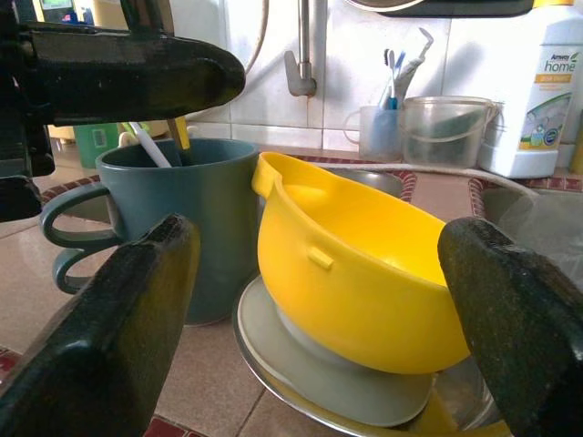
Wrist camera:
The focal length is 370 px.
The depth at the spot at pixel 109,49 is 0.113m.
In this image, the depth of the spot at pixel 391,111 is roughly 0.546m.
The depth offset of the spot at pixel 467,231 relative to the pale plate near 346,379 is -0.053m.
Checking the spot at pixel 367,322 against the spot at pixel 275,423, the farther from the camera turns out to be the spot at pixel 275,423.
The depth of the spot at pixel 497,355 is 0.073m.
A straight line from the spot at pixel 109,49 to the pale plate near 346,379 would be 0.143m long.
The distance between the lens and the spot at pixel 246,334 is 0.159m.
